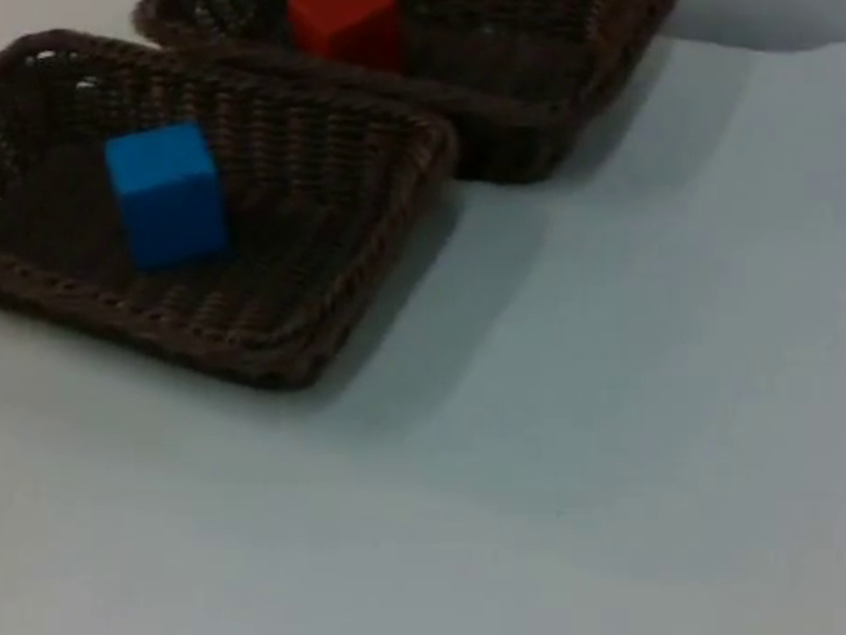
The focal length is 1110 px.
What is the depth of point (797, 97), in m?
0.667
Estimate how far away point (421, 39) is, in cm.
71.8
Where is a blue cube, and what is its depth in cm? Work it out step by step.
Location: (162, 171)
Opposite edges: (152, 131), (188, 261)
Size in pixels = √((188 - 152)² + (261 - 131)²) = 135 px
Actual size ≈ 6.9 cm
Depth = focal length · actual size / size in pixels = 1110 · 6.9 / 135 = 56.7 cm
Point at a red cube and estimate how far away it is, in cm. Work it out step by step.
Location: (344, 20)
Opposite edges: (287, 6), (400, 23)
Size in pixels = √((400 - 287)² + (23 - 6)²) = 114 px
Actual size ≈ 6.7 cm
Depth = focal length · actual size / size in pixels = 1110 · 6.7 / 114 = 65.2 cm
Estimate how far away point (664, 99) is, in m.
0.678
